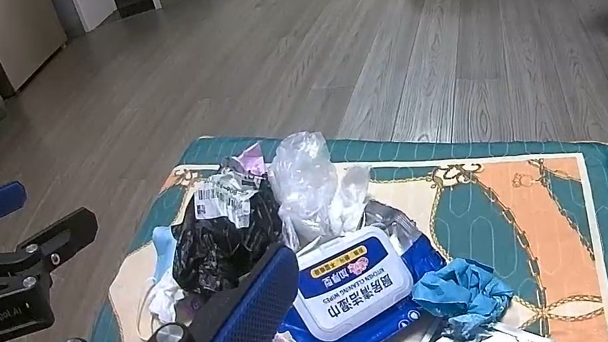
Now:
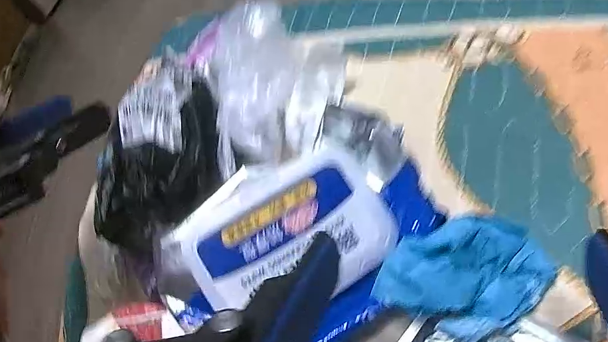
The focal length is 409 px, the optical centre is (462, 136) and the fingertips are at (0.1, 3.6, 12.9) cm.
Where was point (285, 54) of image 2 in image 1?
[329, 171]
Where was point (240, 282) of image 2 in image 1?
[323, 302]
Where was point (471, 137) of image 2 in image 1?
[451, 228]
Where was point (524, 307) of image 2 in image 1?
[496, 312]
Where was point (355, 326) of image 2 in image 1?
[390, 335]
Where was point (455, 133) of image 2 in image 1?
[441, 227]
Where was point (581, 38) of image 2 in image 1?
[517, 167]
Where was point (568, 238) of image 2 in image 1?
[516, 279]
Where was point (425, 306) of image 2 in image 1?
[444, 302]
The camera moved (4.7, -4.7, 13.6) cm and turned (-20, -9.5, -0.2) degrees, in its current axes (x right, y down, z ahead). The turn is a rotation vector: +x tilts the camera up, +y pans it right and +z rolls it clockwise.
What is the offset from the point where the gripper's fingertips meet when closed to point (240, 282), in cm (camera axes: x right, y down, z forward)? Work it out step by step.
In image 1: (323, 302)
Lens distortion: too large to triangulate
Depth by eye ≈ 15.3 cm
Right of the camera ≈ -9.8 cm
Down from the camera ≈ 6.4 cm
From the fingertips = (right, down, depth) - fingertips = (-9.8, 6.4, 15.3) - (0.1, 3.6, 12.9) = (-9.9, 2.8, 2.4) cm
Between the fingers? no
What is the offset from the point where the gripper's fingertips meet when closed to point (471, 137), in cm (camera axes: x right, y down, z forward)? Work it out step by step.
In image 1: (451, 228)
Lens distortion: small
With the camera's turn undone = (451, 228) rotated by (20, 9.5, 0.2) degrees = (519, 83)
Shift in y = 83 - 137 = -54 px
Pixels from centre = 83 - 136 = -53 px
Depth = (focal length · move down - pixels from centre · move ahead) / shift = (409 · (-4.7) - (-53) · 13.6) / (-54) = (-1922.3 - (-720.8)) / (-54) = -1201.5 / (-54) = 22.2 cm
Right of the camera = (x - centre x) · depth / focal length = (471 - 462) · 22.2 / 409 = 0.5 cm
Down from the camera = (y - centre y) · depth / focal length = (137 - 136) · 22.2 / 409 = 0.1 cm
From the fingertips = (right, down, depth) - fingertips = (0.5, 0.1, 22.2) - (0.1, 3.6, 12.9) = (0.4, -3.5, 9.3) cm
Between the fingers? no
